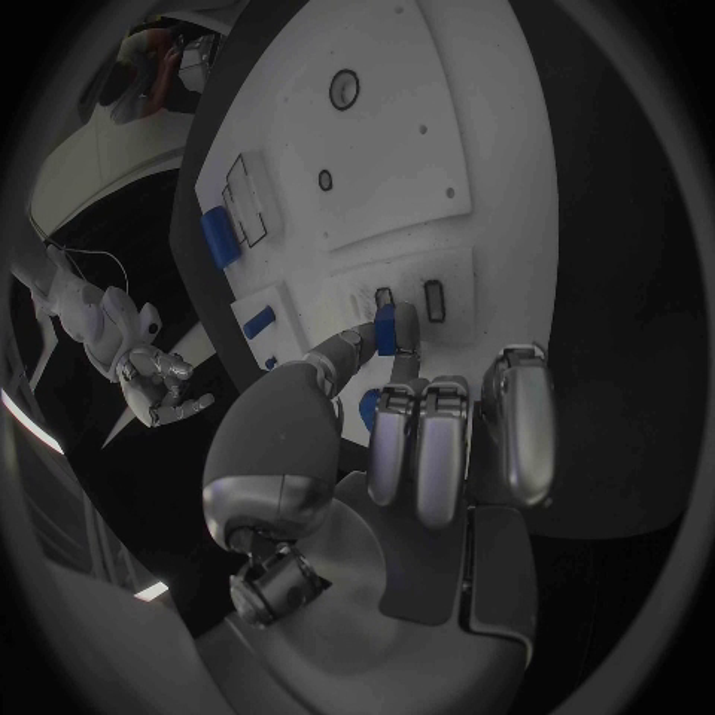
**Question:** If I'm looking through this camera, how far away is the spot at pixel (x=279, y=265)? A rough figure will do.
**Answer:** It's 20 cm away.

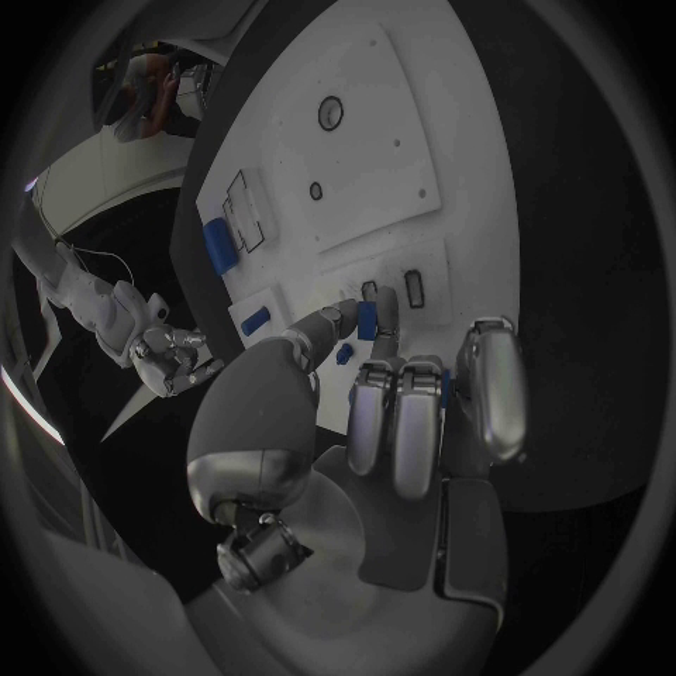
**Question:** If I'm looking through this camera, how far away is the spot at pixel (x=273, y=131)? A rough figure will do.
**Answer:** It's 14 cm away.

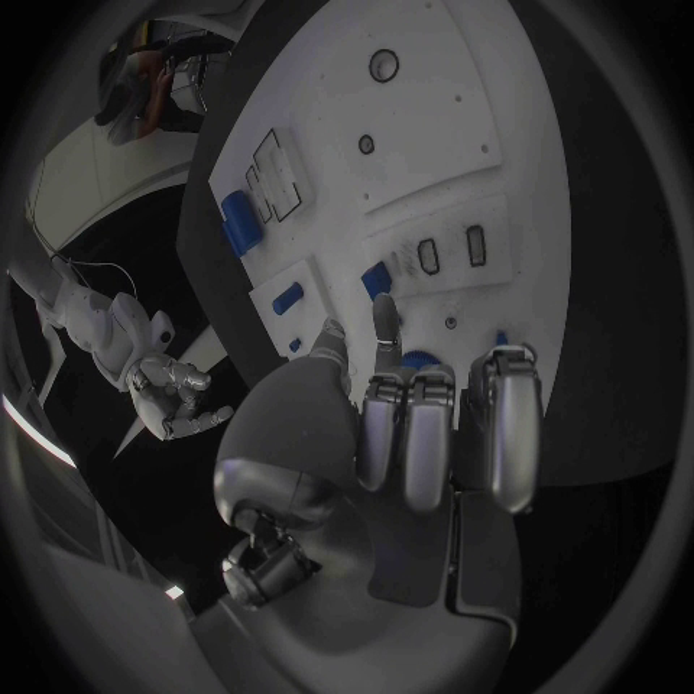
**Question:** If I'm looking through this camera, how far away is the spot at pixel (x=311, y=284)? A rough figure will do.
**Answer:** It's 22 cm away.

